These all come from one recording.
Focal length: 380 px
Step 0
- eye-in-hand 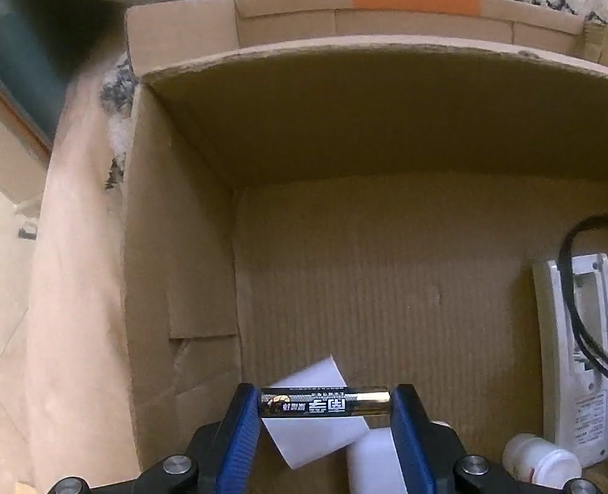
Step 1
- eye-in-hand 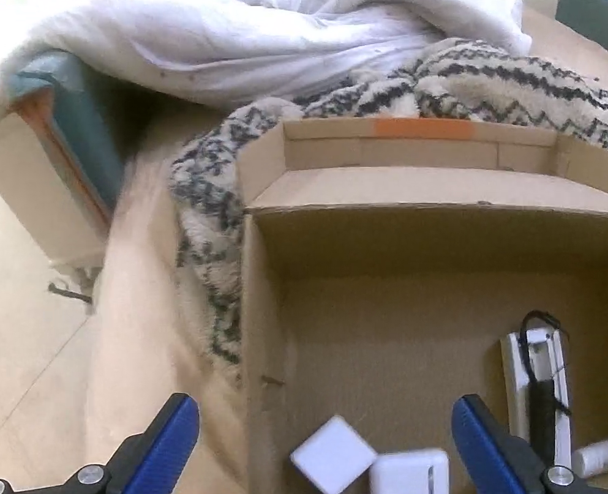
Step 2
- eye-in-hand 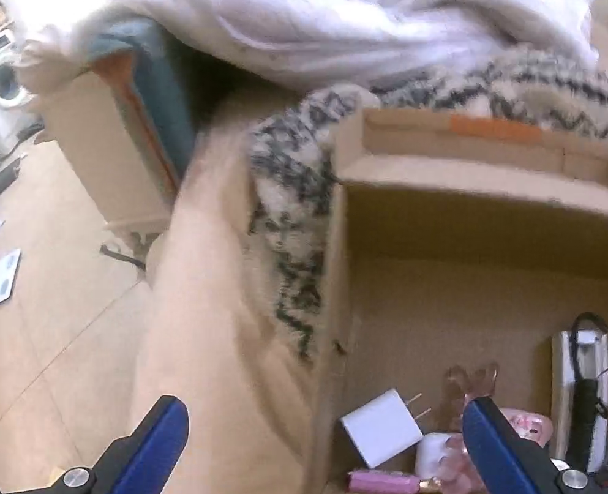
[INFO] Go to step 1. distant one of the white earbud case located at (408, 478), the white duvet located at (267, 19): the white duvet
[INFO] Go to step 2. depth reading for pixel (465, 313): 264mm
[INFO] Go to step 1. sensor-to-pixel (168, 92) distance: 453mm
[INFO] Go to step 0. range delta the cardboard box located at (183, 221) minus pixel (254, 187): -70mm
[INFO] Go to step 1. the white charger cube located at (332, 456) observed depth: 210mm
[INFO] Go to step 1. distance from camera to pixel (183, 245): 352mm
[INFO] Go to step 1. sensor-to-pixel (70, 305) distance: 952mm
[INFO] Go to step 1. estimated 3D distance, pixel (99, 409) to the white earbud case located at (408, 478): 267mm
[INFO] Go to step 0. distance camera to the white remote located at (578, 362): 149mm
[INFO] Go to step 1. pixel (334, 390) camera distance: 251mm
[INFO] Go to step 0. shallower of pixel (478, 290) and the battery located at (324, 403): the battery located at (324, 403)
